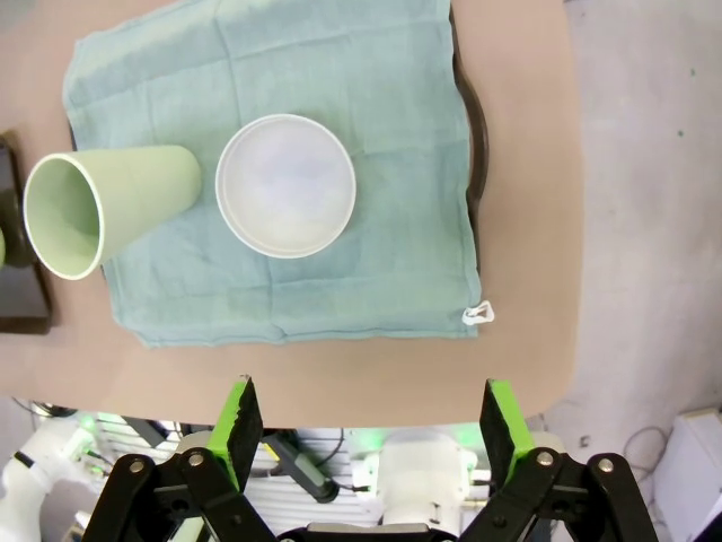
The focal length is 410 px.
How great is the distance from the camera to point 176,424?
0.705 meters

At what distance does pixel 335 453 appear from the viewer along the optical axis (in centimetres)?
67.1

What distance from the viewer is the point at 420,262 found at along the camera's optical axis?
36.2 centimetres

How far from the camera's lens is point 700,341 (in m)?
1.319

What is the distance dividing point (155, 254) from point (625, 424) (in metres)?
1.917

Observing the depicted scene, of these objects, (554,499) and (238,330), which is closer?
(554,499)

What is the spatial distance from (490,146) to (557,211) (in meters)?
0.089

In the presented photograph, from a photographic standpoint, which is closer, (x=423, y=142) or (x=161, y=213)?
(x=161, y=213)

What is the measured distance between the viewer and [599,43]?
1.018 meters

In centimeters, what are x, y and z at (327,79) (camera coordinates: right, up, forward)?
(-3.0, 16.8, 32.1)

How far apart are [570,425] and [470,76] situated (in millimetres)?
1668

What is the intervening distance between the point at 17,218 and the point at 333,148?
452mm

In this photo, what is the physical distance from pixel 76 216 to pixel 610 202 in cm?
143.5

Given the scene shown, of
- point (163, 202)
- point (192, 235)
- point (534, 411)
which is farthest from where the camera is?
point (534, 411)

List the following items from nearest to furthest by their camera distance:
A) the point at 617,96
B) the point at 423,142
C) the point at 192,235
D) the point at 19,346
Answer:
the point at 423,142, the point at 192,235, the point at 19,346, the point at 617,96

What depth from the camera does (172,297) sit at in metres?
0.407

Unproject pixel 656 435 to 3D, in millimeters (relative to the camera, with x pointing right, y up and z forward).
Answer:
(1411, -761, 1508)

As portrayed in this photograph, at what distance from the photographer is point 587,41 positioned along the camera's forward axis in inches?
40.30

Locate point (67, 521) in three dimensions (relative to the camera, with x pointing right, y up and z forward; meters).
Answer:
(-2.594, -2.135, 2.427)

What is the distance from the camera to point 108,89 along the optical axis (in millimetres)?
327

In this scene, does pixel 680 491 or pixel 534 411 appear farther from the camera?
pixel 680 491

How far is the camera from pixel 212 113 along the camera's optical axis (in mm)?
340

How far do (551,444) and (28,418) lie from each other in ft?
3.987
